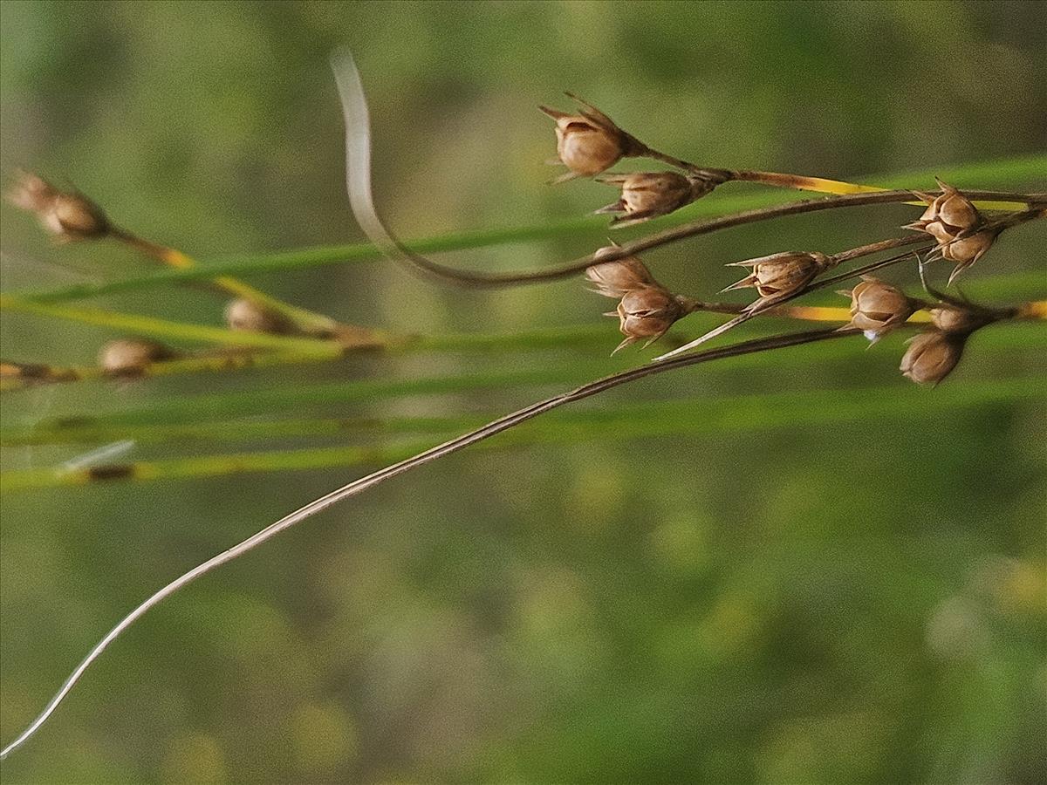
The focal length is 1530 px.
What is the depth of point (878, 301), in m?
0.09
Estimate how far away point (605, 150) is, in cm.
9.4
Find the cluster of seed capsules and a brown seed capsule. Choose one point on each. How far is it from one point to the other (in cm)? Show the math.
Cluster of seed capsules: at (770, 271), depth: about 9.3 cm
Brown seed capsule: at (653, 194), depth: about 9.3 cm
Difference across the image: about 0.8 cm
Depth difference = 9.3 - 9.3 = 0.0 cm
Total distance = sqrt(difference across the image^2 + depth difference^2) = sqrt(0.8^2 + 0.0^2) = 0.8 cm
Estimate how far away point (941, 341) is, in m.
0.10
